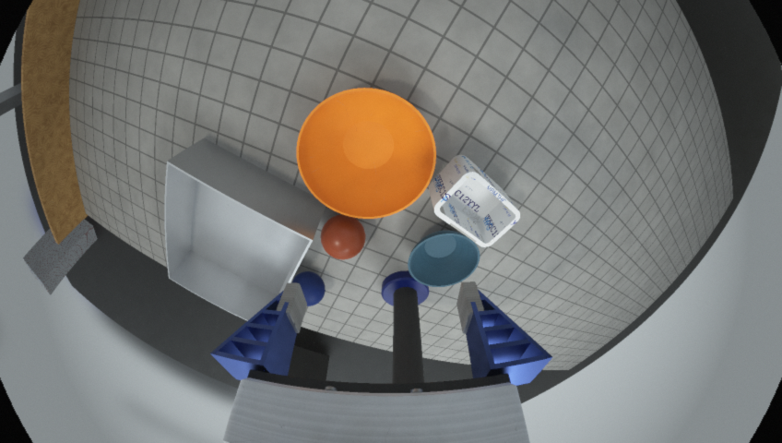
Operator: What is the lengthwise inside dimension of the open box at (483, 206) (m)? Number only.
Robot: 0.10
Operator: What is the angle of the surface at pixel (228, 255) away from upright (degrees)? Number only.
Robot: 90
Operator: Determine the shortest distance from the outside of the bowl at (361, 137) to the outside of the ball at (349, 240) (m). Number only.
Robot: 0.02
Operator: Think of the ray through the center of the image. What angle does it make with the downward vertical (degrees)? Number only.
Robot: 34
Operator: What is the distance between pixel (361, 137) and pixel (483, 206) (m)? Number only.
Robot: 0.21
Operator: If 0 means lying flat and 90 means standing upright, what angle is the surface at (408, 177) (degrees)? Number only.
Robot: 46
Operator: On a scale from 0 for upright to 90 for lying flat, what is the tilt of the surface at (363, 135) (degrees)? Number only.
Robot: 90
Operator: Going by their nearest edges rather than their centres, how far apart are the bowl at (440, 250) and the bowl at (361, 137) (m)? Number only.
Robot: 0.07
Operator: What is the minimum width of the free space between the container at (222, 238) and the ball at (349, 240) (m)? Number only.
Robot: 0.01
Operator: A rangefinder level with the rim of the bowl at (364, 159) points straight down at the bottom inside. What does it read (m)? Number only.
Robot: 0.05
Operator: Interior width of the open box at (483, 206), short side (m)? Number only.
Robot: 0.06
